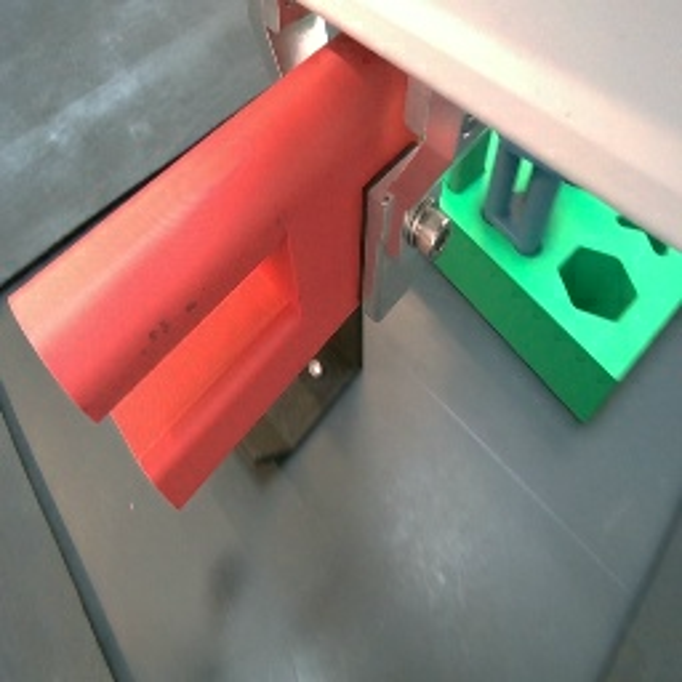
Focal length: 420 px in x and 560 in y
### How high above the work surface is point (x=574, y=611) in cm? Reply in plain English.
Its height is 0 cm.

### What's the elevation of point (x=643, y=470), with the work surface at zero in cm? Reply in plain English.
It's 0 cm up.

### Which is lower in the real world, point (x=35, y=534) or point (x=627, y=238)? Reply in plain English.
Point (x=35, y=534) is lower.

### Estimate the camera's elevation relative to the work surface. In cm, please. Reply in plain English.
It's 29 cm up.

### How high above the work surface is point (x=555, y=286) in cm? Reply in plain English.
It's 5 cm up.

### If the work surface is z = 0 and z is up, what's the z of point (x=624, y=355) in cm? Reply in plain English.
It's 5 cm up.

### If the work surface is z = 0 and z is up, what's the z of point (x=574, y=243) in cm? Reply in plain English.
It's 5 cm up.

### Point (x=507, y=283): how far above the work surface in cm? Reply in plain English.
Its height is 4 cm.

